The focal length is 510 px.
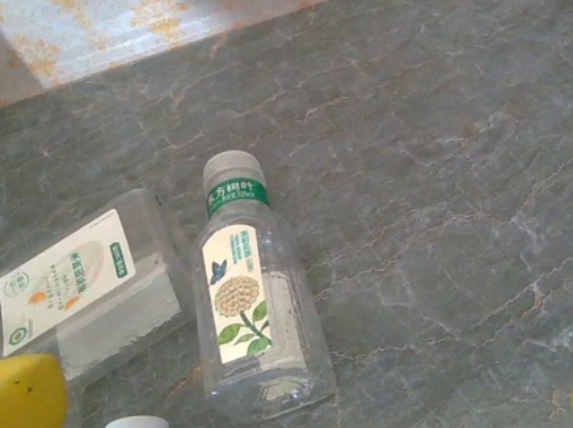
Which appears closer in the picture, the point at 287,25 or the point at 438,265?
the point at 438,265

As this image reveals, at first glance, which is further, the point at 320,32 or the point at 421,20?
the point at 320,32

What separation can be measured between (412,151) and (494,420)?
0.18 metres

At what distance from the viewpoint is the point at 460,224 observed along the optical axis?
309 mm

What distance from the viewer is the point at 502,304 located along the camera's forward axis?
27.4 centimetres

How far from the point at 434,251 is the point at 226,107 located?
0.23 m

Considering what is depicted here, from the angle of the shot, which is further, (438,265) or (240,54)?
(240,54)

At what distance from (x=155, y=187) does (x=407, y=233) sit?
0.682 ft

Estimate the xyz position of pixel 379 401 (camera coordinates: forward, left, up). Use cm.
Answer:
(26.9, -4.9, -9.7)

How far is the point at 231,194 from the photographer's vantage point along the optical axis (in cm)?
31.9

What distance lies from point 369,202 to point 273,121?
0.12 metres

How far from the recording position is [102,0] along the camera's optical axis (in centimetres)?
49.2

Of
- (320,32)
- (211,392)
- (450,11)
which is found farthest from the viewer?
(320,32)

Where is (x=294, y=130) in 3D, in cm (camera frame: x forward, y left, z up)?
(40.3, -0.6, 6.6)

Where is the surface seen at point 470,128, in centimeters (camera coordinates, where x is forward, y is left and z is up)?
(34.8, -12.8, 5.9)

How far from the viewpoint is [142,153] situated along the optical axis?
0.45 meters

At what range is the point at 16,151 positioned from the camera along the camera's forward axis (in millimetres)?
511

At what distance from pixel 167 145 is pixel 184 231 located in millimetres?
98

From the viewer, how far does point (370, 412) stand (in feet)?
0.88

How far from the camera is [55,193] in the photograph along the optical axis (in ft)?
1.49

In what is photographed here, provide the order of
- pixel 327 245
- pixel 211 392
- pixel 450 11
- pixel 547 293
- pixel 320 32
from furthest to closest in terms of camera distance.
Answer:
pixel 320 32, pixel 450 11, pixel 327 245, pixel 547 293, pixel 211 392

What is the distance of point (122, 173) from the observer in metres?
0.44

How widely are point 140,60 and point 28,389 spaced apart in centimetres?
49.9
